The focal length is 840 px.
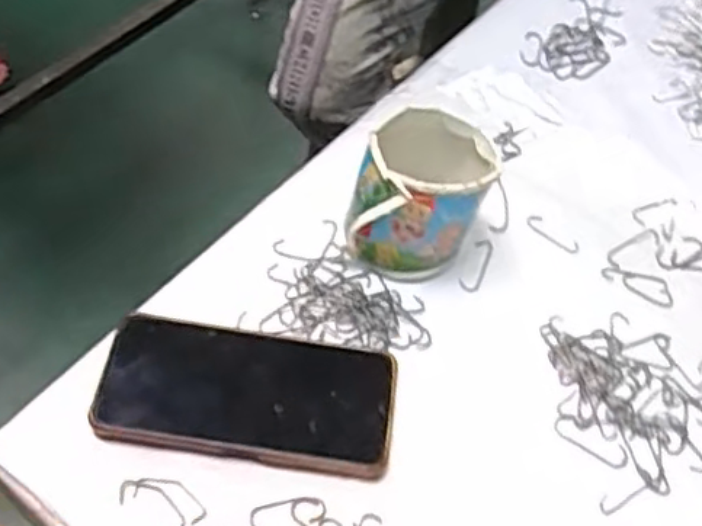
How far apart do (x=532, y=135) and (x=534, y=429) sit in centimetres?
24.9

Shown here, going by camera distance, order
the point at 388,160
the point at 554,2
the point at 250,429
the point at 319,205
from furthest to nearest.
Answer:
1. the point at 554,2
2. the point at 319,205
3. the point at 388,160
4. the point at 250,429

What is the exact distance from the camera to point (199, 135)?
69.65 inches

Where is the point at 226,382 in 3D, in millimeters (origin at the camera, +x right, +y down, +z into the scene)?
(-72, 69, 486)

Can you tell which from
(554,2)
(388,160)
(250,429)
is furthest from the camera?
(554,2)

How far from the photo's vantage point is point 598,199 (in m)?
0.613

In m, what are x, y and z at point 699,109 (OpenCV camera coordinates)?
(0.276, -0.122, 0.680)

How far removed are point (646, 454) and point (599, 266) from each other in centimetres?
13.5

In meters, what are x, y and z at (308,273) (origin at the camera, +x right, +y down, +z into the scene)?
(-0.028, 0.007, 0.554)

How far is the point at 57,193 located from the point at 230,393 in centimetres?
133.4

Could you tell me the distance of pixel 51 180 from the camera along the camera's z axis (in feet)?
5.545

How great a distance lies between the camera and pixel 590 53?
719 millimetres

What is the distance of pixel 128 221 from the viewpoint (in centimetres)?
170.3

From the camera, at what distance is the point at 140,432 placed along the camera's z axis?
467 millimetres

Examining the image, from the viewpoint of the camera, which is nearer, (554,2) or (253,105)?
(554,2)

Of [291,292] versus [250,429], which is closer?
[250,429]

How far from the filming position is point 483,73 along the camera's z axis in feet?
2.271

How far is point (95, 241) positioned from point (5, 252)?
6.83 inches

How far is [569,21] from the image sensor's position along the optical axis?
0.735 meters

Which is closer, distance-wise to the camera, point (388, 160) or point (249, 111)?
point (388, 160)

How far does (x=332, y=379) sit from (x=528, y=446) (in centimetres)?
12.0

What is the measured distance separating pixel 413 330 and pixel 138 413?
177 mm

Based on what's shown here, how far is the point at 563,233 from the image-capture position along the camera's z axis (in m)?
0.592
